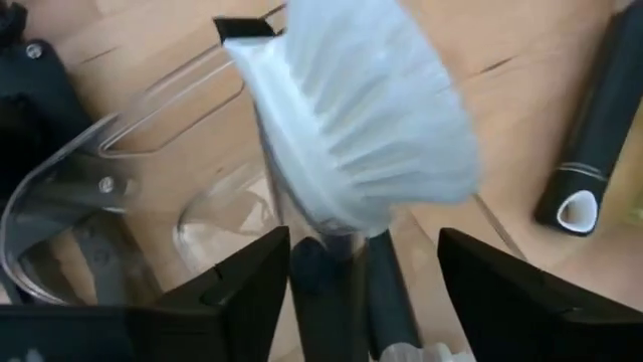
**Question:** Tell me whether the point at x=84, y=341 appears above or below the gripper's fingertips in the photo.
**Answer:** below

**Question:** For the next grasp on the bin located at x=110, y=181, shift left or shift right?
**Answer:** left

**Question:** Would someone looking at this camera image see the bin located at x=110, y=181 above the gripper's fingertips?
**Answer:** yes

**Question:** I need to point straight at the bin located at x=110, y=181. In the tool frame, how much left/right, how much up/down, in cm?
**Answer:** left 16.2, down 2.0

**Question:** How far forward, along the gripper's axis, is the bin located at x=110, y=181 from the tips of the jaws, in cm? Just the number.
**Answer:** 11.8

